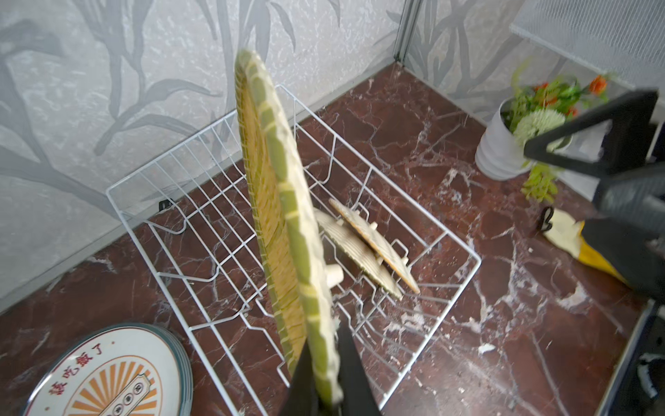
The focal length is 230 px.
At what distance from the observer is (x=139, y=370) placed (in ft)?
1.077

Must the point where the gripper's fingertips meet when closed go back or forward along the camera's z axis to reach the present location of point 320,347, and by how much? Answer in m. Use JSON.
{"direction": "back", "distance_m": 0.039}

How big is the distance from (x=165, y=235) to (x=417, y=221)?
487 mm

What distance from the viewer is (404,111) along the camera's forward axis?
0.600 metres

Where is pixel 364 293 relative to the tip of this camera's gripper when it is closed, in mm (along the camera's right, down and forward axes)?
(57, 89, 311)

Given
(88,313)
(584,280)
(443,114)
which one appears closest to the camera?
(88,313)

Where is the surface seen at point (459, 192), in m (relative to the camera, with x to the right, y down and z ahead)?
(0.274, -0.030, 0.502)

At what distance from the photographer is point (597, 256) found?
426mm

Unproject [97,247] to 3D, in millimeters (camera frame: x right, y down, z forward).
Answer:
(-425, 69, 424)

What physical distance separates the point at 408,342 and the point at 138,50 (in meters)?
0.565

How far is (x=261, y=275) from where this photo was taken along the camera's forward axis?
0.411 m

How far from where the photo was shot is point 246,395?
0.339m

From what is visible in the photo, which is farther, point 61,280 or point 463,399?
point 61,280

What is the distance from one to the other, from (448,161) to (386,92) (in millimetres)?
242

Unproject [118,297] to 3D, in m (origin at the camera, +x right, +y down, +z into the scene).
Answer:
(-0.356, 0.142, 0.390)

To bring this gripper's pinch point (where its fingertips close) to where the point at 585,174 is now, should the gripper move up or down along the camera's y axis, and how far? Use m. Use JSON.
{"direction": "up", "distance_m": 0.076}

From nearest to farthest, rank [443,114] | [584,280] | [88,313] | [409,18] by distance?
[88,313], [584,280], [443,114], [409,18]

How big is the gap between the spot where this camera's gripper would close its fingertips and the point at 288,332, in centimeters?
6.5

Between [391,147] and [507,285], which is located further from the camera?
[391,147]

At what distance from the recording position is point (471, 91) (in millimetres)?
643

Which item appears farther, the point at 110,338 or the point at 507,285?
the point at 507,285

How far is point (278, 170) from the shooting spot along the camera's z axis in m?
0.058

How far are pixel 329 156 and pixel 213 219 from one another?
0.893 ft

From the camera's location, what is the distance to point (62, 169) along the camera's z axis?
0.345 meters

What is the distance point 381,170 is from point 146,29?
1.445 feet

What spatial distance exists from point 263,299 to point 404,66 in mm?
732

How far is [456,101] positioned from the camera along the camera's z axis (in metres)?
0.690
